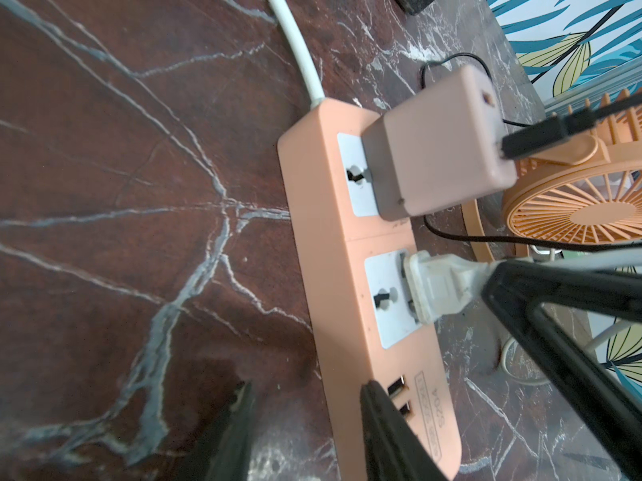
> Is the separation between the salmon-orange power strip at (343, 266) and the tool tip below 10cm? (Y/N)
Y
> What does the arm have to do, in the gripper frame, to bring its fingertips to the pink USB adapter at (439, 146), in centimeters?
right 4.7cm, then up 7.3cm, then forward 3.6cm
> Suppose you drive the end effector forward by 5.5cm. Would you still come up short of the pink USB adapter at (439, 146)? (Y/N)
N
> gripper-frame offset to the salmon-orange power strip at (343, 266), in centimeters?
right 1.5cm, then up 3.2cm, then forward 2.7cm
